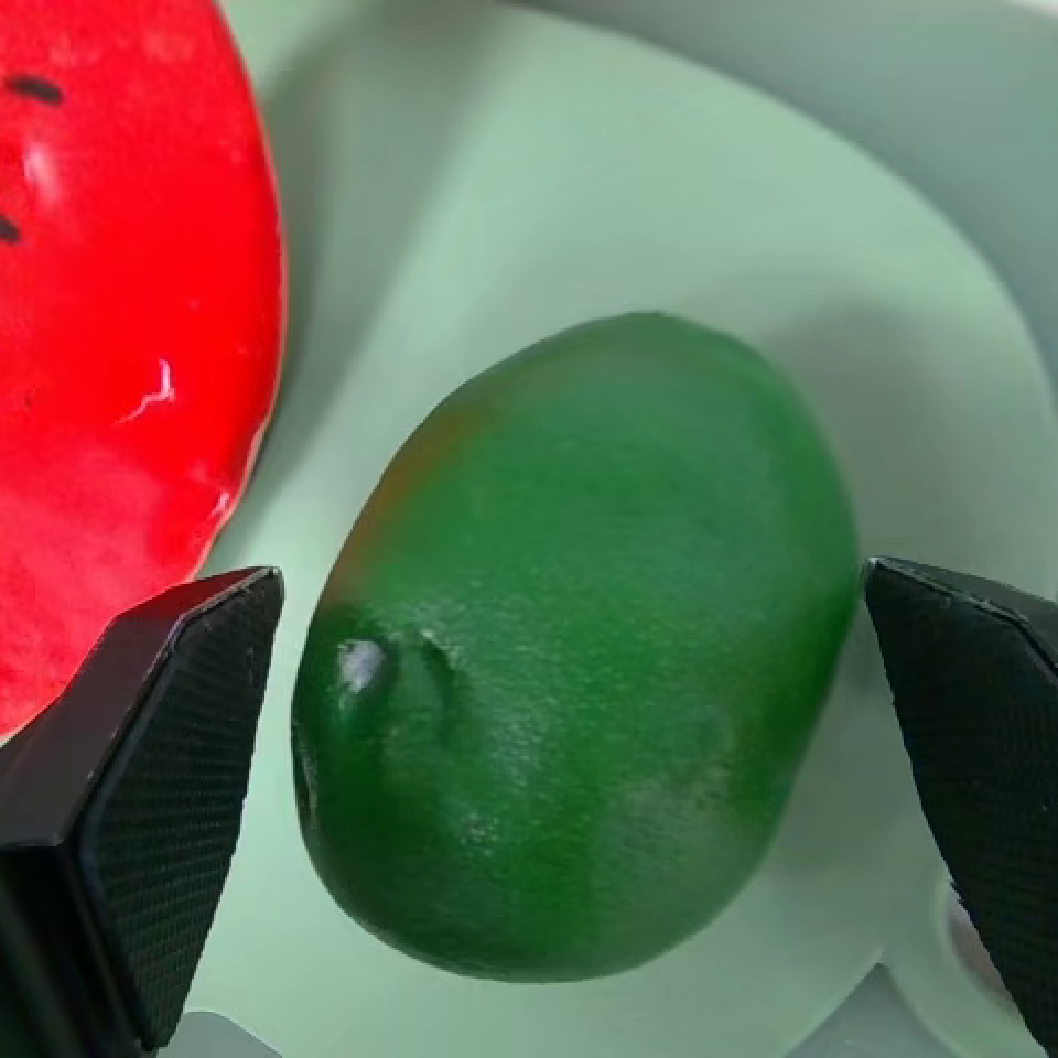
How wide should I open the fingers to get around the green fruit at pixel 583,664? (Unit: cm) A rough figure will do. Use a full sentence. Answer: The width across the green fruit at pixel 583,664 works out to 5 cm.
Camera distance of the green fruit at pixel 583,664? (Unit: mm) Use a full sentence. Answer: The z-distance from the camera to the green fruit at pixel 583,664 is 79 mm.
